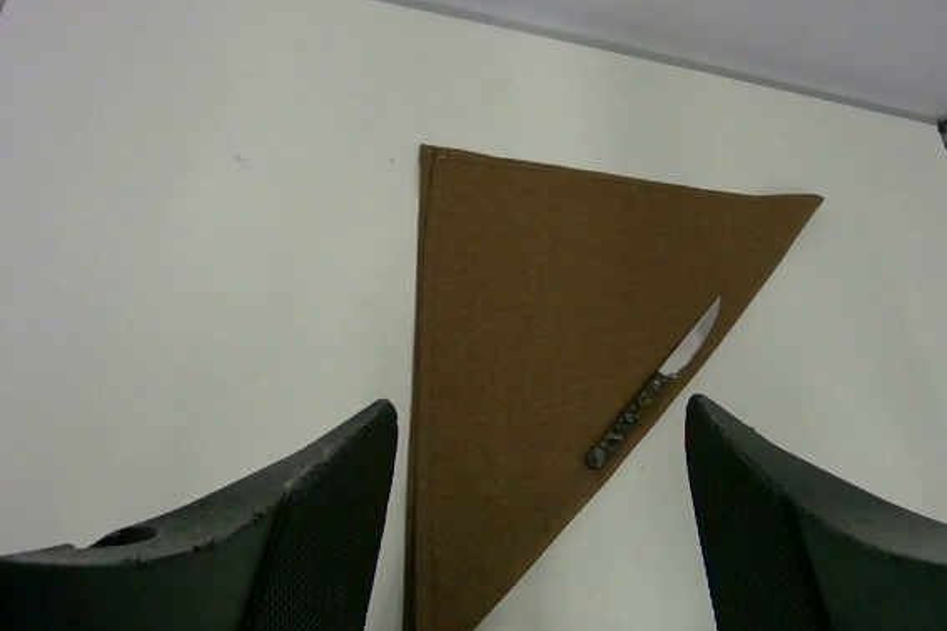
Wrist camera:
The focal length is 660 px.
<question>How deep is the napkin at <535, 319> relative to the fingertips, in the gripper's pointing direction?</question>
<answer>29 centimeters in the pointing direction.</answer>
